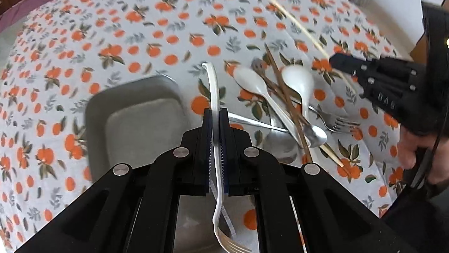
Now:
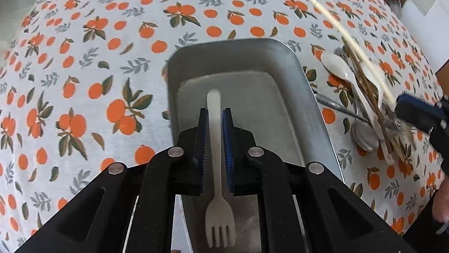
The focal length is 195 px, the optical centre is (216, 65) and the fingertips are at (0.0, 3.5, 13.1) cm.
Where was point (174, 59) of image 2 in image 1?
[90, 104]
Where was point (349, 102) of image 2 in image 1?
[264, 114]
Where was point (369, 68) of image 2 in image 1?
[291, 74]
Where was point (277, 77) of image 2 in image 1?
[179, 101]
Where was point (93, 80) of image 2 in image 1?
[54, 121]
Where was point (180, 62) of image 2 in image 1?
[96, 105]
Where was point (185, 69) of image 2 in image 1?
[103, 108]
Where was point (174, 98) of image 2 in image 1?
[102, 131]
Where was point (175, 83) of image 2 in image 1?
[100, 120]
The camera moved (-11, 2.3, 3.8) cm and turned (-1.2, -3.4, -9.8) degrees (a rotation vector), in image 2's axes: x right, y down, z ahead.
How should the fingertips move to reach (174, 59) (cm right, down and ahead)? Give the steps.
Match in image 1: (90, 104)
Lens distortion: too large to triangulate
Depth by eye: about 17.2 cm
Right of the camera = (x - centre x) * depth / focal length = (174 - 216) * 17.2 / 195 = -3.7 cm
Down from the camera = (y - centre y) * depth / focal length = (59 - 65) * 17.2 / 195 = -0.5 cm
From the fingertips = (right, down, depth) - fingertips = (-3.7, -0.5, 17.2) - (0.0, 3.5, 13.1) = (-3.7, -4.0, 4.1) cm
Would closing now pinch that exact spot? no
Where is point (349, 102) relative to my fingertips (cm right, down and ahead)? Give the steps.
Match in image 1: (264, 114)
Lens distortion: too large to triangulate
Depth by eye: about 21.3 cm
Right of the camera: about 17.9 cm
Down from the camera: about 4.9 cm
From the fingertips = (right, down, depth) - fingertips = (17.9, 4.9, 21.3) - (0.0, 3.5, 13.1) = (17.9, 1.4, 8.2) cm
Would closing now pinch that exact spot? no
